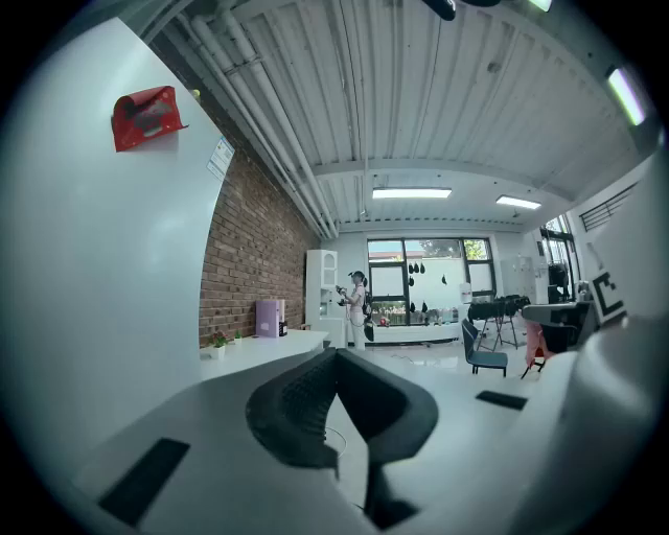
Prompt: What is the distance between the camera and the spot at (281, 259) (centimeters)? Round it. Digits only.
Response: 196

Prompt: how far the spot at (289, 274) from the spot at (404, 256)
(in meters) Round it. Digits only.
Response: 2.98

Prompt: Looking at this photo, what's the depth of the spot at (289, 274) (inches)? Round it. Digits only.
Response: 84

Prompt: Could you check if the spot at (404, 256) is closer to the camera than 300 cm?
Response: nope

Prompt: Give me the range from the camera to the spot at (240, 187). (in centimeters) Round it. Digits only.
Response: 121

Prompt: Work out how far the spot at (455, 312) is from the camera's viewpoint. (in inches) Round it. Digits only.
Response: 134

